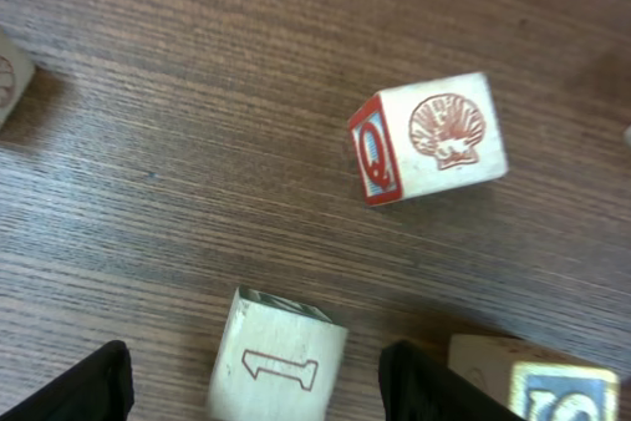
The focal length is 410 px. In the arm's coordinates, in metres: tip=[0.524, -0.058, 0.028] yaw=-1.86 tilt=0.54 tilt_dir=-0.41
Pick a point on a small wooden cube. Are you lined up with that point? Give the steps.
Small wooden cube: at (283, 343)
Spot straight below the gripper: (257, 353)
Error right in the image ≈ 0.007 m
Error up in the image ≈ 0.002 m
Image right, in the arm's axes = (cos(yaw), sin(yaw)) = (cos(-1.86), sin(-1.86)) = (-0.285, -0.958)
Image up, in the arm's axes = (-sin(yaw), cos(yaw)) = (0.958, -0.285)
Move = error right × image right + error up × image up = 0.007 × (-0.285, -0.958) + 0.002 × (0.958, -0.285) = (0.000, -0.007) m
Target = tip + move = (0.524, -0.058) + (0.000, -0.007) = (0.524, -0.065) m
Distance to move = √(0.000² + (-0.007)²) = 0.007 m
Lined up (within 0.02 m)? 0.007 < 0.02, so yes
